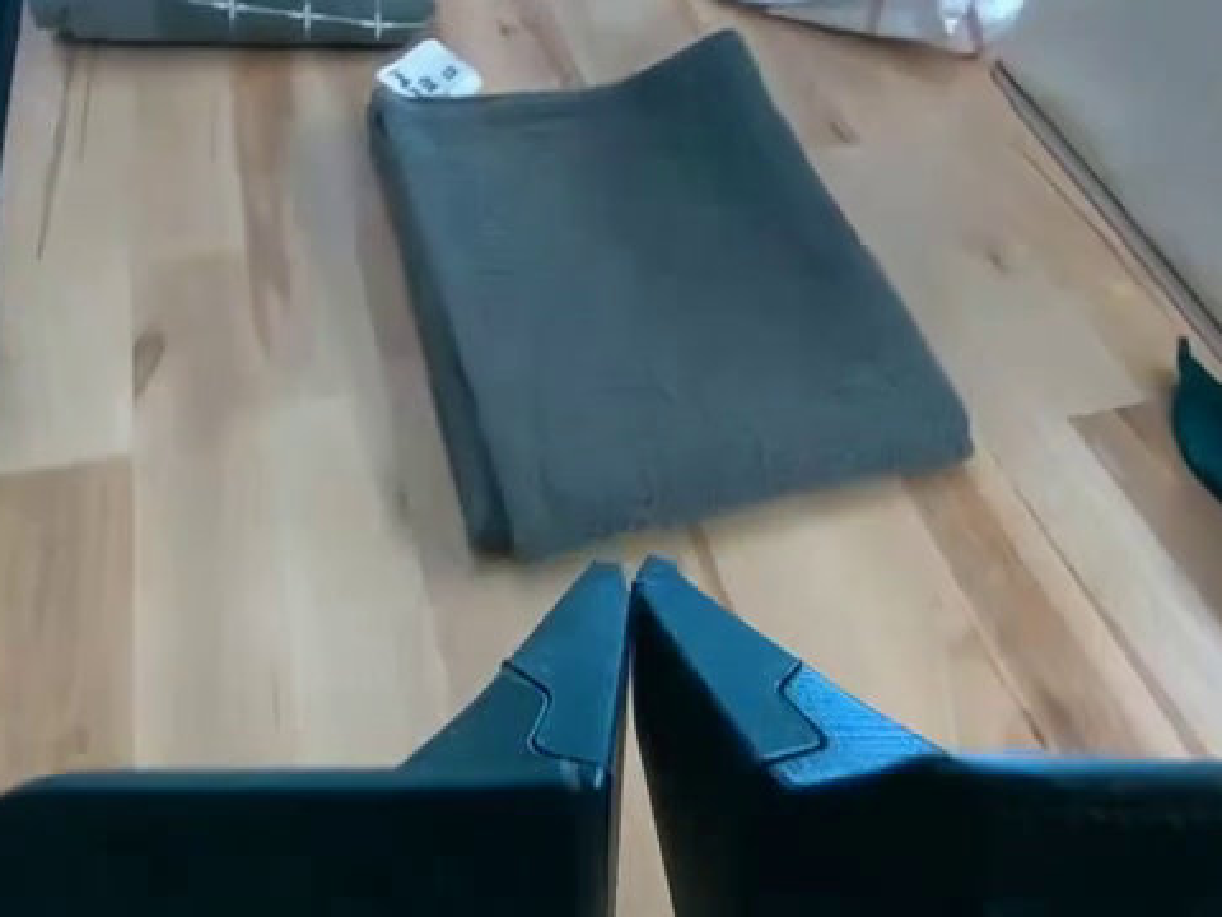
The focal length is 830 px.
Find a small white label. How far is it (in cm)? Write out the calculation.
Position in the image: (428, 75)
Edges: (383, 68), (472, 68)
Span in the image = 472 - 383 = 89 px
True span ≈ 4.5 cm
Distance from the camera = focal length · true span / span in the image = 830 · 4.5 / 89 = 42.0 cm
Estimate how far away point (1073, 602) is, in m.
0.28
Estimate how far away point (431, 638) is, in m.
0.25
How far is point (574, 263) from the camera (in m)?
0.35
